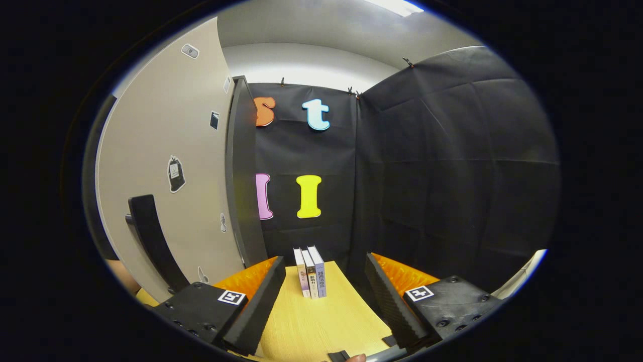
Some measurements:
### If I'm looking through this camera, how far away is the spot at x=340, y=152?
The z-distance from the camera to the spot at x=340, y=152 is 97.6 centimetres.

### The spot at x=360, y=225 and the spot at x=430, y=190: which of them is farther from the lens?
Of the spot at x=360, y=225 and the spot at x=430, y=190, the one sitting further away is the spot at x=360, y=225.

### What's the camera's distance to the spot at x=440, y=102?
The depth at the spot at x=440, y=102 is 39.5 centimetres.

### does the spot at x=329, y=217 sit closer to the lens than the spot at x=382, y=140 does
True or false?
false

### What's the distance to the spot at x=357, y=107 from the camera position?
By my estimate, the spot at x=357, y=107 is 97.2 centimetres from the camera.

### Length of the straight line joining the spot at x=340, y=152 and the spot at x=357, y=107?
The vector from the spot at x=340, y=152 to the spot at x=357, y=107 has a length of 39.7 centimetres.

